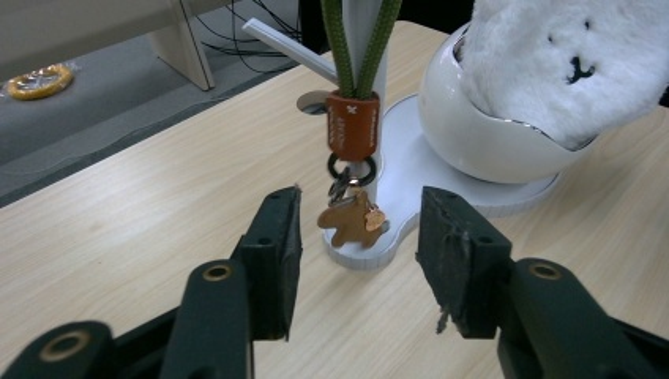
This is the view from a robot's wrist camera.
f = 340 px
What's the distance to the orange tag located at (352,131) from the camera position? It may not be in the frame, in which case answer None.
16.6 cm

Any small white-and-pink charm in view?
no

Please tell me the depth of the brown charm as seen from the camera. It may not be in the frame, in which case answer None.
22.1 cm

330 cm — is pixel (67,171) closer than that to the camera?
yes

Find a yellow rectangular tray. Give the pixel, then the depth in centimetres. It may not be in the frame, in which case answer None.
None

